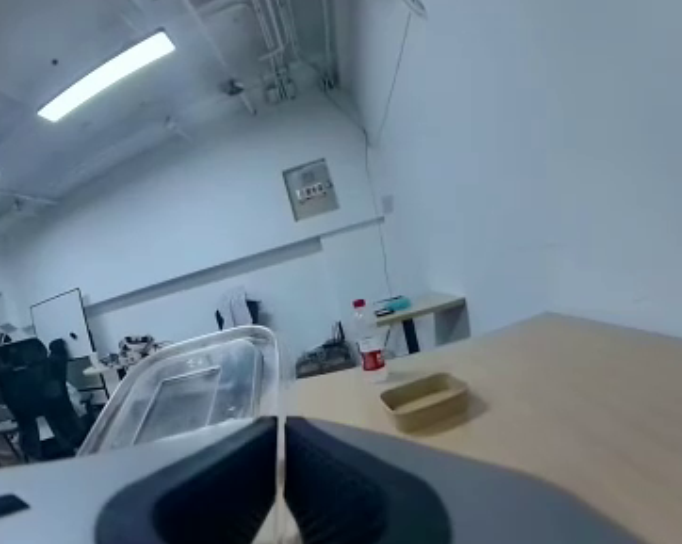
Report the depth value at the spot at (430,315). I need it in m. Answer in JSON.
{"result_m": 2.40}
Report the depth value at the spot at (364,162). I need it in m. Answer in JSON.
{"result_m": 2.84}
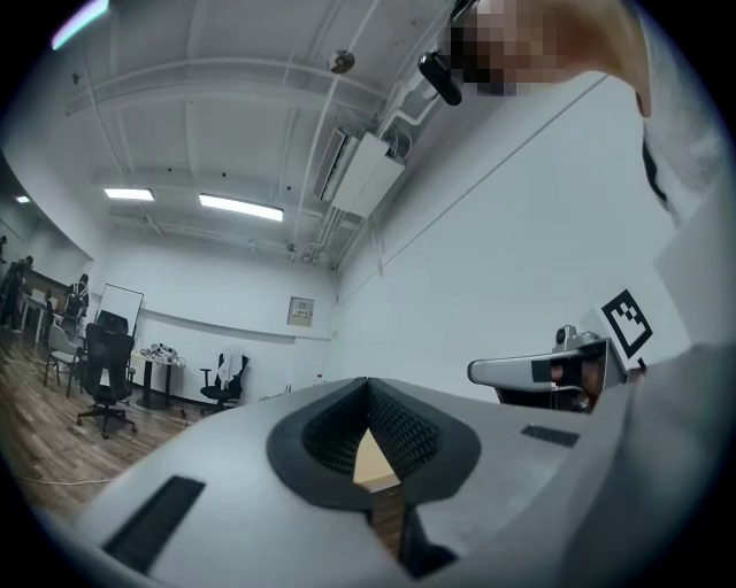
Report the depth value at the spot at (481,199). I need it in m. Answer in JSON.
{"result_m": 0.96}
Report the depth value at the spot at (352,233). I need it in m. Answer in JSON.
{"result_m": 3.02}
